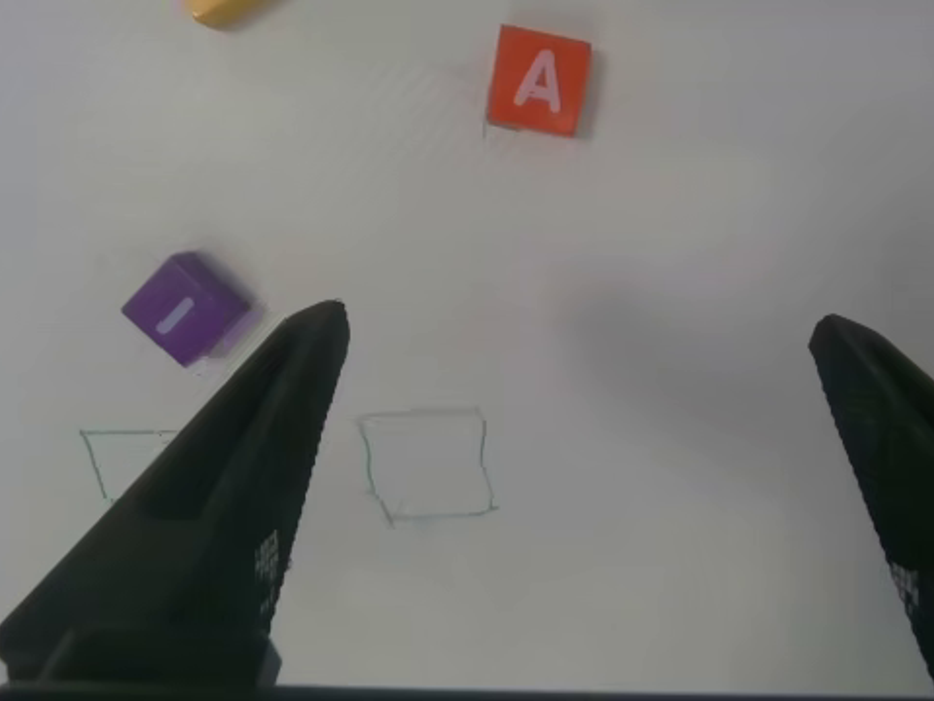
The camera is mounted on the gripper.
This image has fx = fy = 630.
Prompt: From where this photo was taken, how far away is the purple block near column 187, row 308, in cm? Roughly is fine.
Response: 22 centimetres, roughly.

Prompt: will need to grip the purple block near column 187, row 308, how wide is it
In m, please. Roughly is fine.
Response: It's about 0.03 metres across.

